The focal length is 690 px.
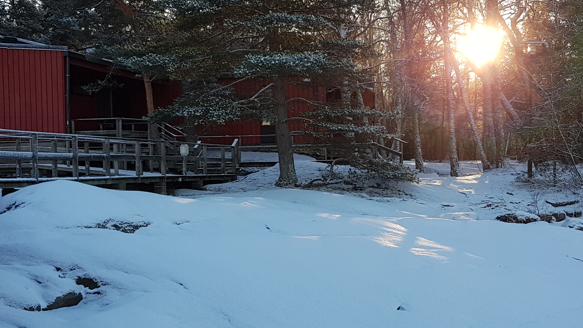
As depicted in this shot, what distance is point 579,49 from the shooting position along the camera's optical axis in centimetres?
2174

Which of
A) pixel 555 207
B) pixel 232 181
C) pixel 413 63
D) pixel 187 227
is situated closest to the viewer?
pixel 187 227

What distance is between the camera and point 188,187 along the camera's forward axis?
20.7 m

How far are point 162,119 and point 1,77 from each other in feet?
18.8

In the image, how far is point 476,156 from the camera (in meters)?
31.2

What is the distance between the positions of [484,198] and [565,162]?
114 inches

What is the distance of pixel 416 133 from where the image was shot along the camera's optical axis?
2568 cm

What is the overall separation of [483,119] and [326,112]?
37.1 feet

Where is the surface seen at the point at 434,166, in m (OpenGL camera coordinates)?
(5.59, -0.12, -27.00)

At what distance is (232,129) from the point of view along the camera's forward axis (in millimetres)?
27801

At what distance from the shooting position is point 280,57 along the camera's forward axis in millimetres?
16049

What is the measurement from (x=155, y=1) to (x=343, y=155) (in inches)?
306

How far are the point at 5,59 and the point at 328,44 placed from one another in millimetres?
9868

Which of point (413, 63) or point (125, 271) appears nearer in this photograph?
point (125, 271)

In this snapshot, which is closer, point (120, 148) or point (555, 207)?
point (555, 207)

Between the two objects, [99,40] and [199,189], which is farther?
[99,40]

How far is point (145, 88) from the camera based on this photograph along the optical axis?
87.9 ft

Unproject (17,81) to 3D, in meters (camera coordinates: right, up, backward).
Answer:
(-8.07, 2.42, -20.66)

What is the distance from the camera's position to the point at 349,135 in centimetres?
1692

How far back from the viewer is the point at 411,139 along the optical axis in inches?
1211

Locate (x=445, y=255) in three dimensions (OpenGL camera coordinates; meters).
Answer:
(2.33, -1.38, -10.36)

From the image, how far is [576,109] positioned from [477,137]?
3.69m

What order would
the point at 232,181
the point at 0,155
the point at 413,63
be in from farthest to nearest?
1. the point at 413,63
2. the point at 232,181
3. the point at 0,155
